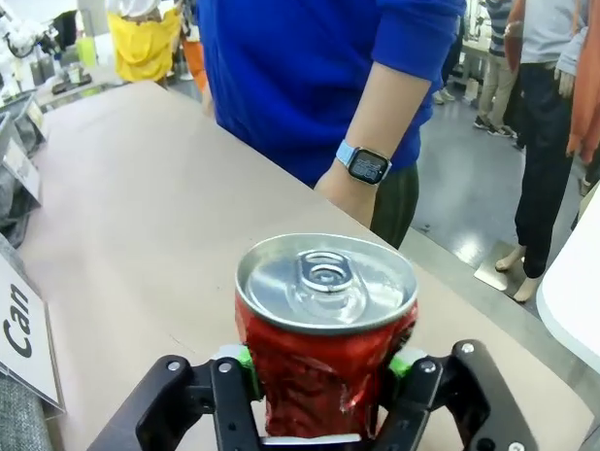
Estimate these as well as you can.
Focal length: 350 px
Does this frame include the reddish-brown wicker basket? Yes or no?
no
Locate a red can with one point.
(x=325, y=327)
